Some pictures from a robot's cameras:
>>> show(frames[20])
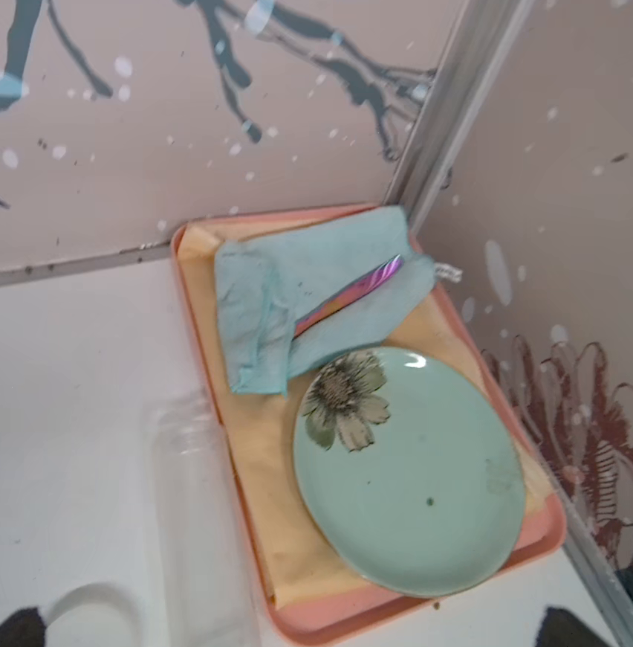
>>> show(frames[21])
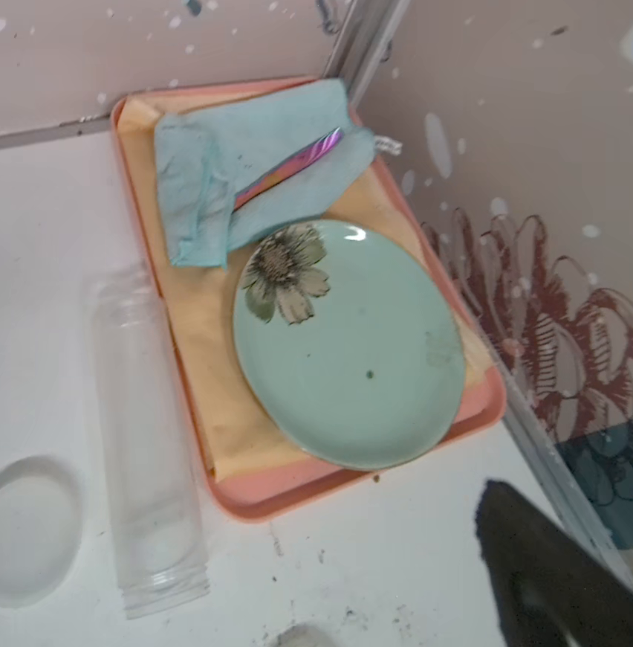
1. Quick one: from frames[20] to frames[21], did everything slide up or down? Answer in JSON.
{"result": "up"}
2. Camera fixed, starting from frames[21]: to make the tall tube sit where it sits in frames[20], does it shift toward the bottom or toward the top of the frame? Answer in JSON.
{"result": "toward the bottom"}
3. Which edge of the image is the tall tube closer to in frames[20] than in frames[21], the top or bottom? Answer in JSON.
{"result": "bottom"}
